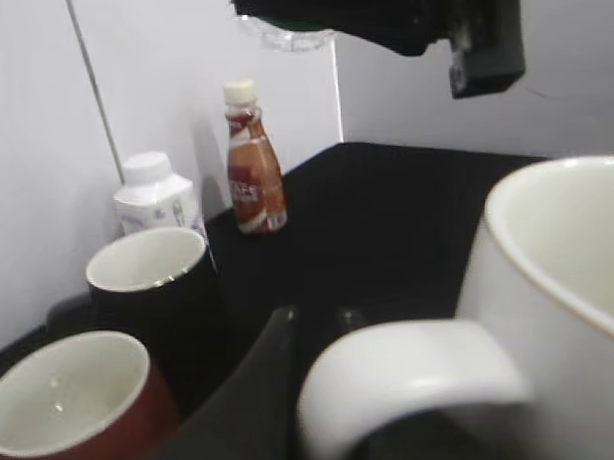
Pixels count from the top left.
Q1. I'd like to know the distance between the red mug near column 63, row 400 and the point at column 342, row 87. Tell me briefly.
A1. Approximately 58.3 cm.

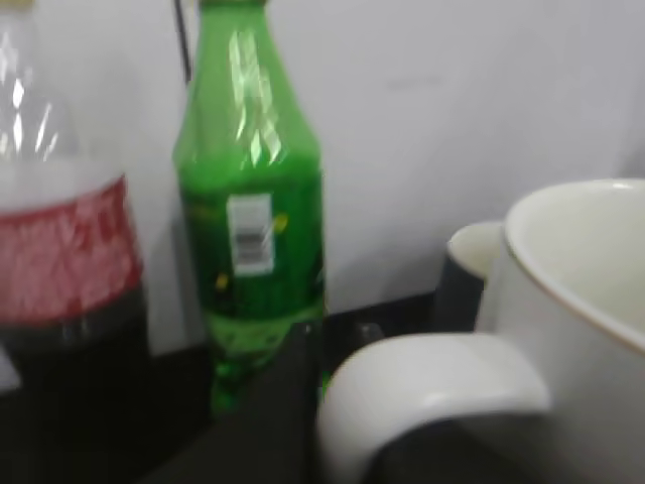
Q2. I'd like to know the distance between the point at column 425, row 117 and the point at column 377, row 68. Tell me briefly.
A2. Approximately 5.2 cm.

